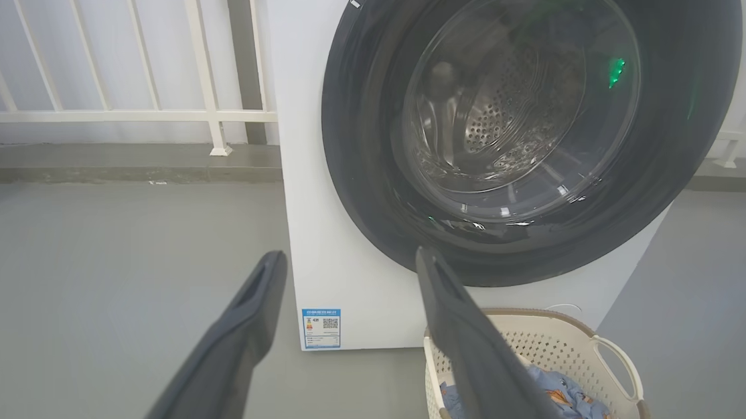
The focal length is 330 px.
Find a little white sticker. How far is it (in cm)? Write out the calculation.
Pixel: (321, 325)
Edge pixels: (303, 329), (340, 329)
Apparent span = 340 − 303 = 37 px
Real span ≈ 6.1 cm
Depth = focal length × real span / apparent span = 330 × 6.1 / 37 = 54.4 cm
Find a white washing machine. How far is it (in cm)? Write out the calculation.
Pixel: (505, 93)
Edge pixels: (281, 158), (711, 143)
Apparent span = √((711 − 281)² + (158 − 143)²) = 430 px
Real span ≈ 51.4 cm
Depth = focal length × real span / apparent span = 330 × 51.4 / 430 = 39.4 cm
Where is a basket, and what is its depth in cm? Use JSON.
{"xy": [558, 344], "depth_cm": 55.1}
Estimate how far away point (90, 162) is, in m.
1.063
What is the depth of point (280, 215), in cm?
96.7
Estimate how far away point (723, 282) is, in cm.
81.7
